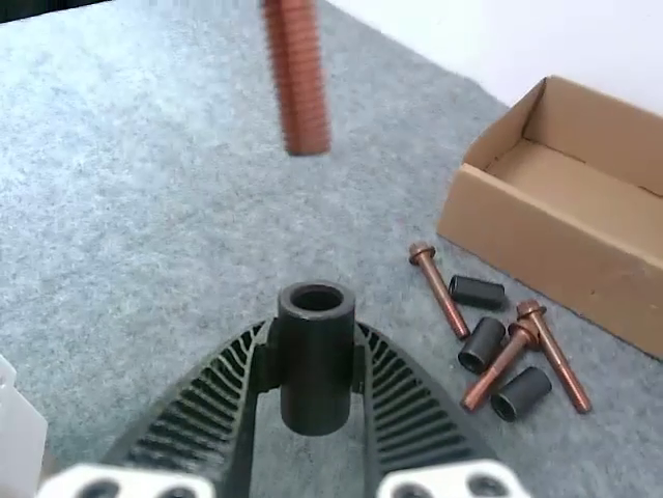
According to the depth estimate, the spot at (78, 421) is 25.0 cm from the camera.
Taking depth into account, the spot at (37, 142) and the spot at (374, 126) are 29.5 cm apart.
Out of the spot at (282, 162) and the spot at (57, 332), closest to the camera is the spot at (57, 332).
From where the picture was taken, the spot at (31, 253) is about 31.7 cm away.
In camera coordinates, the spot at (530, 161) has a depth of 44.1 cm.
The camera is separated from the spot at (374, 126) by 45.5 cm.
